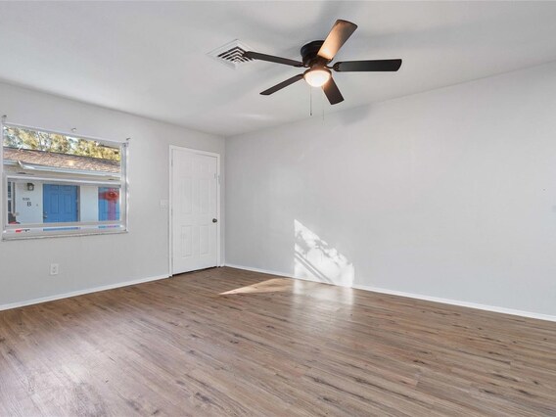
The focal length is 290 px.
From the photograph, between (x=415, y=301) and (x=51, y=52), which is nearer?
(x=51, y=52)

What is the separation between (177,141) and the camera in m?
4.89

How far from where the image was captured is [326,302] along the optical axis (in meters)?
3.48

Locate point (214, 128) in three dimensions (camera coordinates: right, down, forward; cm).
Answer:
(-112, -142, 507)

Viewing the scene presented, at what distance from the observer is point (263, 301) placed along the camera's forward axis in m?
3.50

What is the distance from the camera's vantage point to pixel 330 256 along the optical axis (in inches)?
170

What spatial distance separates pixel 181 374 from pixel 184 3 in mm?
2589

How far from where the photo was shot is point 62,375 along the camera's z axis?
6.40ft

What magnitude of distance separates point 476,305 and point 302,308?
1951 millimetres

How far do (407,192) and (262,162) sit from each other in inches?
98.0

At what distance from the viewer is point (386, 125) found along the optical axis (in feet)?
12.6

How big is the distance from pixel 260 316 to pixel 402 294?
1925mm

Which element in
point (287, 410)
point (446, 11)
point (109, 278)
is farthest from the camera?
point (109, 278)

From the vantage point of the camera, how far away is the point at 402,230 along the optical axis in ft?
12.3

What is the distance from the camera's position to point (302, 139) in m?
4.64

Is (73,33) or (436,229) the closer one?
(73,33)

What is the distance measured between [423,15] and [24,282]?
4799mm

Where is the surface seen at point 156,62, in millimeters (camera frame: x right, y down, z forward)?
(-1183, -1420, 2759)

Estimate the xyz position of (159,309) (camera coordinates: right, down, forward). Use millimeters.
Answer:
(-1350, 1149, 3225)

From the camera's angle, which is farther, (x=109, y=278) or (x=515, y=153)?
(x=109, y=278)

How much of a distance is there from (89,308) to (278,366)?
2.45m

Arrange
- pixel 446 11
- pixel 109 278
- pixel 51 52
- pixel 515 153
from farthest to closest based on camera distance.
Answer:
pixel 109 278, pixel 515 153, pixel 51 52, pixel 446 11

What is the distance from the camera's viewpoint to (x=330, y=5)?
79.6 inches
